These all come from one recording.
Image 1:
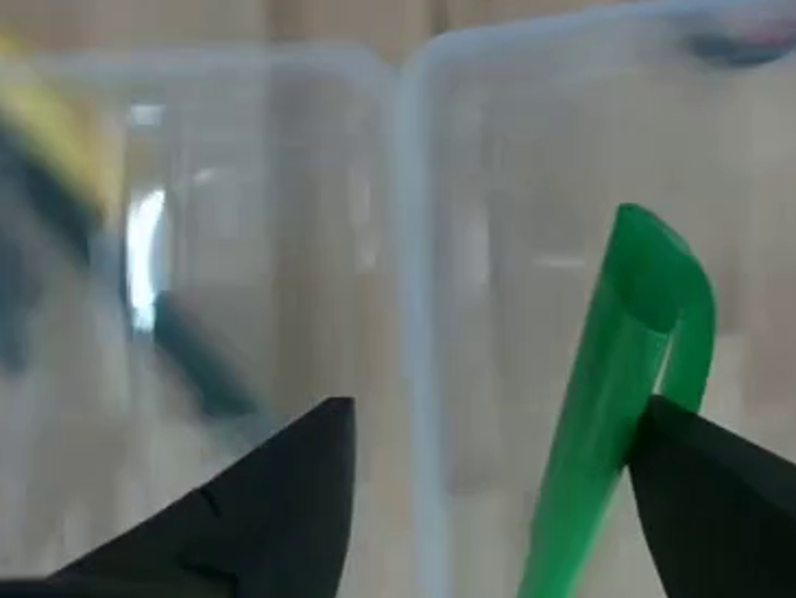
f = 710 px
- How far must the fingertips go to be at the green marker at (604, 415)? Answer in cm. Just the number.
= 1.5
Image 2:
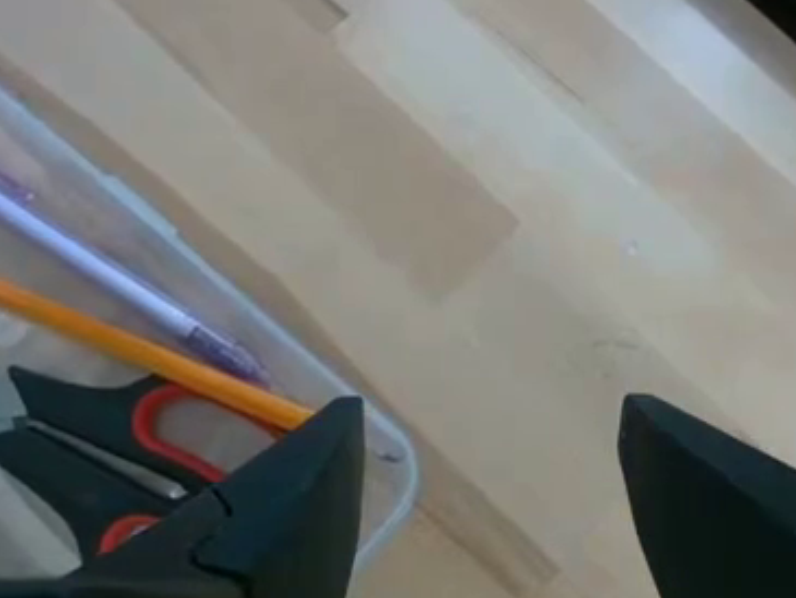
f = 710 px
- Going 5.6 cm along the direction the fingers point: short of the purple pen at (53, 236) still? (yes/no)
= yes
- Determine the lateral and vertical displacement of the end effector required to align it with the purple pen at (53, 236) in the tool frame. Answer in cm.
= left: 12.9 and up: 0.2
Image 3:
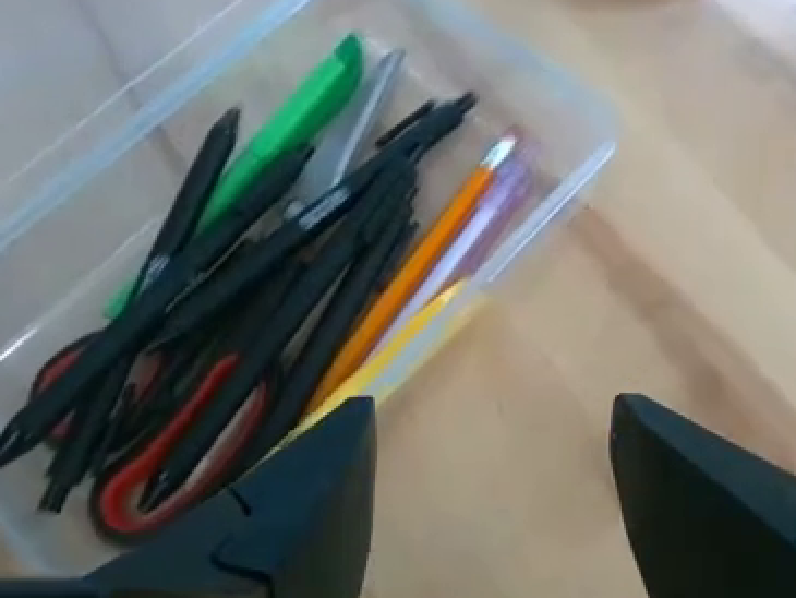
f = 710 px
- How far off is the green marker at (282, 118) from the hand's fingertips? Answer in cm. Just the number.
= 18.6
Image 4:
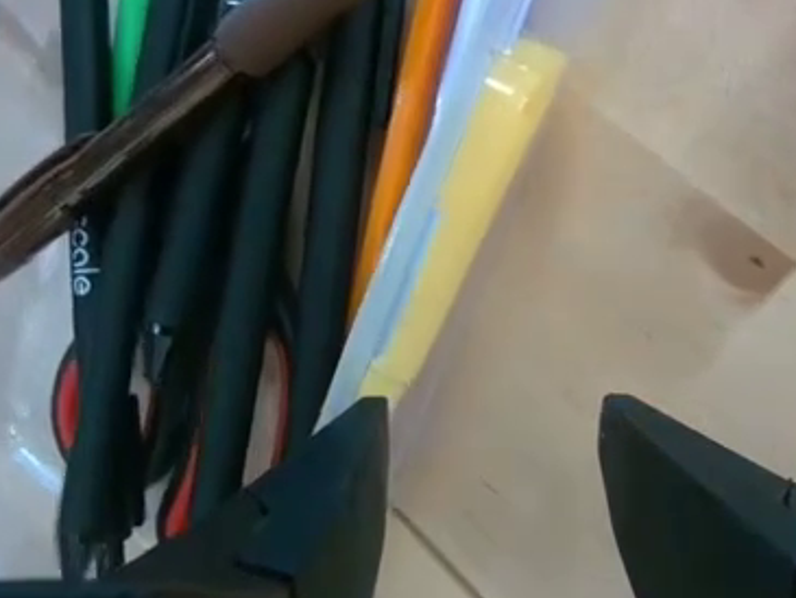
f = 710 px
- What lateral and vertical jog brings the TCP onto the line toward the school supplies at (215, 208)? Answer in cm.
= left: 5.6 and up: 2.5
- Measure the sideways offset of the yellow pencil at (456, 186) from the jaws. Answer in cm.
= left: 0.8
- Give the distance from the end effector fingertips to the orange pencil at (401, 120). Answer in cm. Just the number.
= 6.2
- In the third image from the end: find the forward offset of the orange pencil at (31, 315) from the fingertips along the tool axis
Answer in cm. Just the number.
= 9.7
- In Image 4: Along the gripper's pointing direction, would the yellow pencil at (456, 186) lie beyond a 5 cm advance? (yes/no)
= no
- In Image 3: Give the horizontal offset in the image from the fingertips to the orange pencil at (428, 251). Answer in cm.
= left: 1.5
